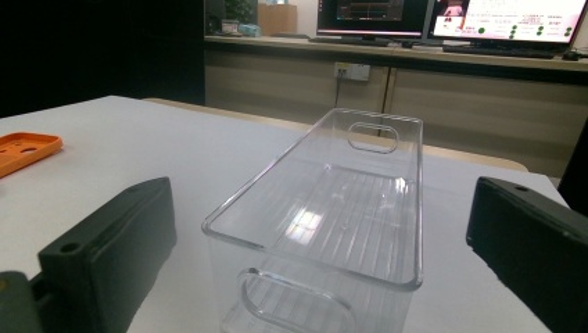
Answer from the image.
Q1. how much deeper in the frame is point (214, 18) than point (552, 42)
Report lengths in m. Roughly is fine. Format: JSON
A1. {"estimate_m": 0.7}

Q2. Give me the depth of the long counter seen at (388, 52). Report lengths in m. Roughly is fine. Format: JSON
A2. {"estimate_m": 1.4}

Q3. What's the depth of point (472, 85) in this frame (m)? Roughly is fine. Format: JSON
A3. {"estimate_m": 1.3}

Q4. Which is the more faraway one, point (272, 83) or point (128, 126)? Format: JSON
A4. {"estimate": "point (272, 83)"}

